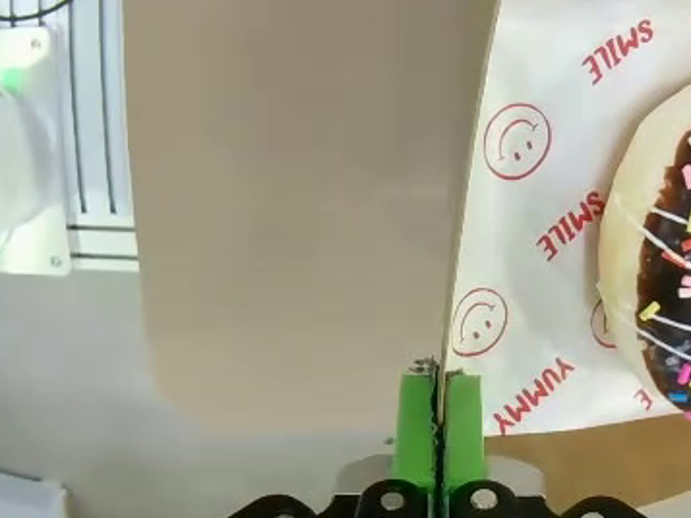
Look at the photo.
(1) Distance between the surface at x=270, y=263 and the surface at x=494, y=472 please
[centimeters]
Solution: Roughly 38.7 cm.
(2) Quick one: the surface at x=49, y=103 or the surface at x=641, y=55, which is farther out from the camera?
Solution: The surface at x=49, y=103.
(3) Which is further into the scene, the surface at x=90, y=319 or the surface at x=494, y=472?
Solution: The surface at x=90, y=319.
